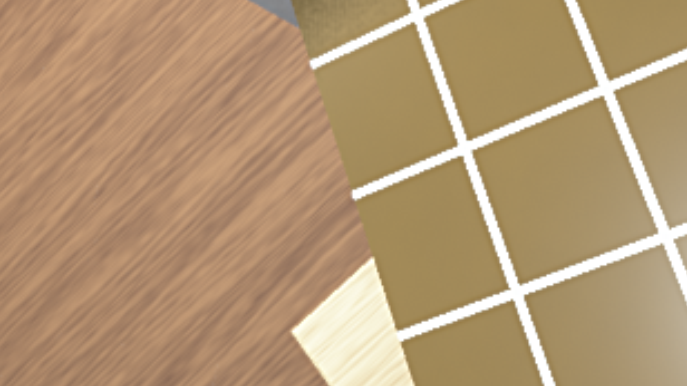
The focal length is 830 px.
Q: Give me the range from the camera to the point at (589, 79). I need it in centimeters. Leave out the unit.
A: 24.8
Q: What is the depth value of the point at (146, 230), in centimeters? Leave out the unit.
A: 139.6
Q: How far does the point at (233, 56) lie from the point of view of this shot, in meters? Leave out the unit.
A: 1.356
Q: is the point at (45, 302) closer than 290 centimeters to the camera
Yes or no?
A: yes
